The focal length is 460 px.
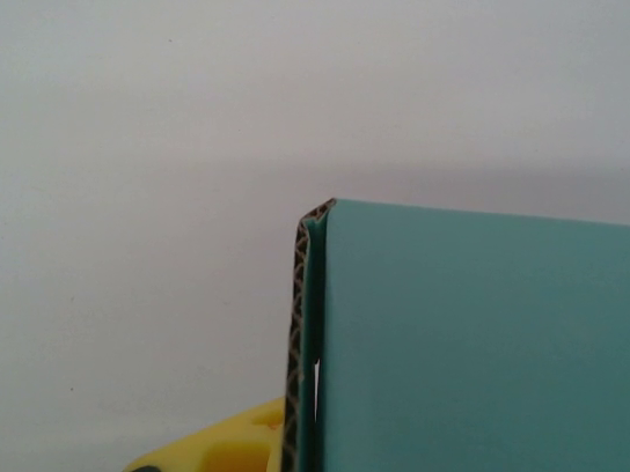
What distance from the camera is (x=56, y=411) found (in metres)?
0.212

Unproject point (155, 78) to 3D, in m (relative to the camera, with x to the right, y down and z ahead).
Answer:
(-0.109, -0.108, 0.314)

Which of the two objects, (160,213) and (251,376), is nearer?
(251,376)

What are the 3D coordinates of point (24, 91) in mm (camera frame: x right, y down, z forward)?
(-190, -95, 297)

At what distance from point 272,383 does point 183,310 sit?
0.061 meters

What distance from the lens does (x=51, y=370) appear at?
0.220 metres

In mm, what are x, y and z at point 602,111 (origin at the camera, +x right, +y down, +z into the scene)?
(215, -93, 340)

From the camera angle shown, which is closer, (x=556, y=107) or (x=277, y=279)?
(x=277, y=279)

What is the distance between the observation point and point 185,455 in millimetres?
67

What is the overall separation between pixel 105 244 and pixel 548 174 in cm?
28.4

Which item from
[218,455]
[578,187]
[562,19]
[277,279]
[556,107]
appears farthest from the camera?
[562,19]

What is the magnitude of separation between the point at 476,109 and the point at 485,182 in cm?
6.3

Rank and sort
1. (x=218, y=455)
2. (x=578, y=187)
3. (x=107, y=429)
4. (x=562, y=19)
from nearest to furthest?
1. (x=218, y=455)
2. (x=107, y=429)
3. (x=578, y=187)
4. (x=562, y=19)

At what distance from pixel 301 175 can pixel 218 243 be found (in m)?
0.069

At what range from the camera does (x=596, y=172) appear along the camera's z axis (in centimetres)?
31.2

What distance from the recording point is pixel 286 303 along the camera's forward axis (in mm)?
248

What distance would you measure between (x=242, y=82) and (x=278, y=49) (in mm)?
43

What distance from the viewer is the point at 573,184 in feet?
1.000

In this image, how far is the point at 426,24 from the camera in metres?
0.365

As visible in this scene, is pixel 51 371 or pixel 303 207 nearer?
pixel 51 371

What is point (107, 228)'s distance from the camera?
0.258m

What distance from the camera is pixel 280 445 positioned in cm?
7.0

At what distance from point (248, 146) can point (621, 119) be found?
0.275 m
